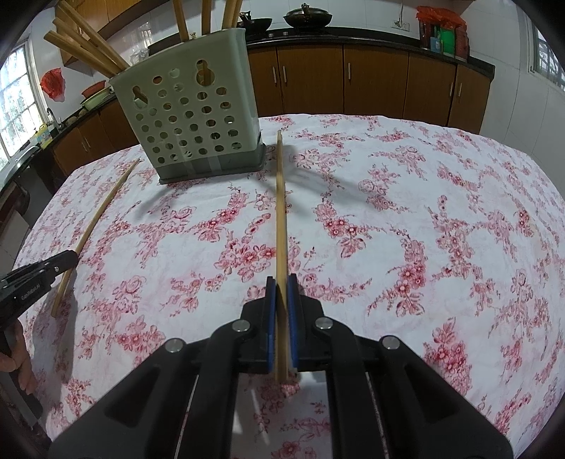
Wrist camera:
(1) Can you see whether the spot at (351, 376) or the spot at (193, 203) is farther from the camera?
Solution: spot at (193, 203)
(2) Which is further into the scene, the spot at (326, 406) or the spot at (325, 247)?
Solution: spot at (325, 247)
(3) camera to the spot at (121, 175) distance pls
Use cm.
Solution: 28
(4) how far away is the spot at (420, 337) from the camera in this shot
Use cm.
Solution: 10
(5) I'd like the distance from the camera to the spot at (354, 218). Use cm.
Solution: 16
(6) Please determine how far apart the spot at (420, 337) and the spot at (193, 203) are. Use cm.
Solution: 21
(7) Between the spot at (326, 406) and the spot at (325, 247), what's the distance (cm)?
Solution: 10
